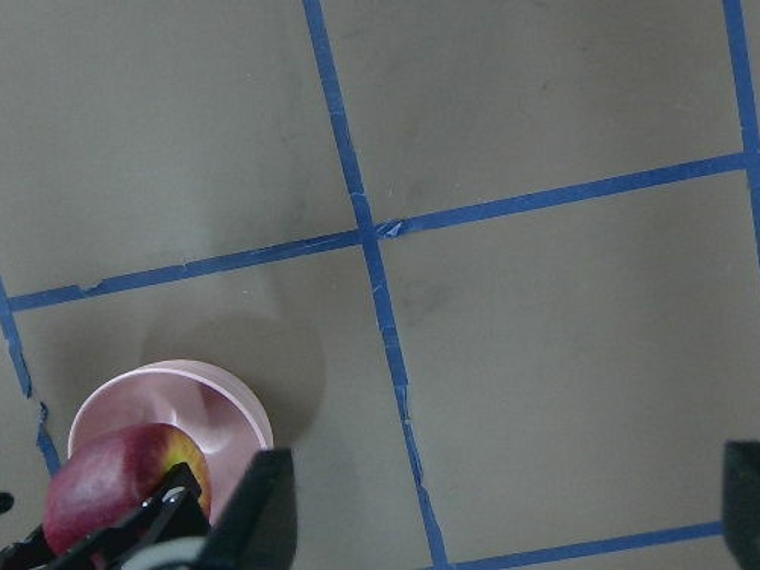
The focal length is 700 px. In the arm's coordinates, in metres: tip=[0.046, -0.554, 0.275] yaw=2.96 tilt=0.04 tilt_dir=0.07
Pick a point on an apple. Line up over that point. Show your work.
Apple: at (113, 472)
Where the gripper would land: (492, 251)
Offset right in the picture ≈ -0.195 m
Offset up in the picture ≈ -0.094 m
Picture right, in the arm's axes = (cos(yaw), sin(yaw)) = (cos(2.96), sin(2.96)) = (-0.984, 0.181)
Picture up, in the arm's axes = (-sin(yaw), cos(yaw)) = (-0.181, -0.984)
Move = offset right × picture right + offset up × picture up = -0.195 × (-0.984, 0.181) + (-0.094) × (-0.181, -0.984) = (0.209, 0.057) m
Goal = tip + move = (0.046, -0.554) + (0.209, 0.057) = (0.255, -0.497) m
Distance to move = √(0.209² + 0.057²) = 0.217 m
Lined up to begin with (within 0.02 m)? 0.217 ≥ 0.02, so no
